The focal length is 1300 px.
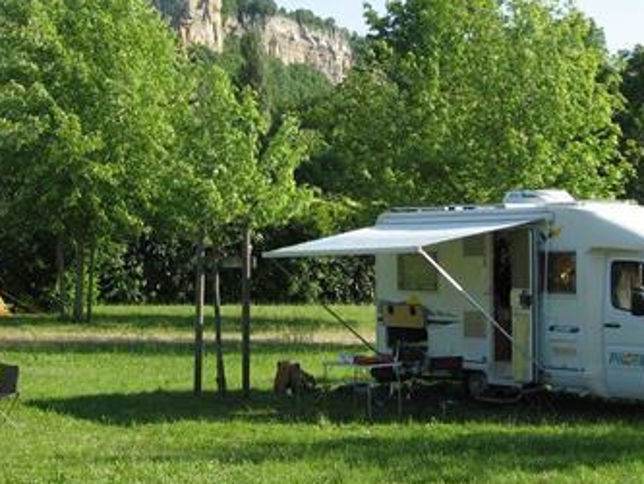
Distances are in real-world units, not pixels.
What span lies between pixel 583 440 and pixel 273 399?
4.95 metres

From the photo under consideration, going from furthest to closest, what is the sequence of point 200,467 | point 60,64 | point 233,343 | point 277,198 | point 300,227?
point 300,227, point 60,64, point 233,343, point 277,198, point 200,467

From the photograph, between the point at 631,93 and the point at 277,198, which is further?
the point at 631,93

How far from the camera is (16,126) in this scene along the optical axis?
29.5 metres

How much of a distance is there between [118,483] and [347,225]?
66.3ft

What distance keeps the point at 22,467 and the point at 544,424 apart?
19.2 feet

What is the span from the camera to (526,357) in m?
15.9

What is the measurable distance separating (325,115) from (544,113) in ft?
28.2

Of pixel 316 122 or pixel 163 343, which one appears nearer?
pixel 163 343

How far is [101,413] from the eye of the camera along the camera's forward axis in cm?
1547

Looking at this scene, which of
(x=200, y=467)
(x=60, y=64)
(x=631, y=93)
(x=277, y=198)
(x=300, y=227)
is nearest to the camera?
(x=200, y=467)

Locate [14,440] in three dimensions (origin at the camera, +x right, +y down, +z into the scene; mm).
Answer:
(-3092, 1989, 13166)

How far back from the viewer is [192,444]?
42.4ft

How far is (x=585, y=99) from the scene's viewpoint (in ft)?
87.7

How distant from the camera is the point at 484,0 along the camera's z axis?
27.6m

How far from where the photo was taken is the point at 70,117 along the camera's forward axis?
29799mm

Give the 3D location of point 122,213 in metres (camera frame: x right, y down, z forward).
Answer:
(-4.60, -0.65, 29.96)

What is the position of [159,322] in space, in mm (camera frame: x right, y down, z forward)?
(-3906, 1924, 31362)

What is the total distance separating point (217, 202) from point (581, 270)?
15.1 feet

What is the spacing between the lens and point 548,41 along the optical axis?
26.6 m

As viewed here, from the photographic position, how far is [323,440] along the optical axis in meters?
13.1

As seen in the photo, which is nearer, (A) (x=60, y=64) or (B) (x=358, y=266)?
(A) (x=60, y=64)

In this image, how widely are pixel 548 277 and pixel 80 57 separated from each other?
18.3m
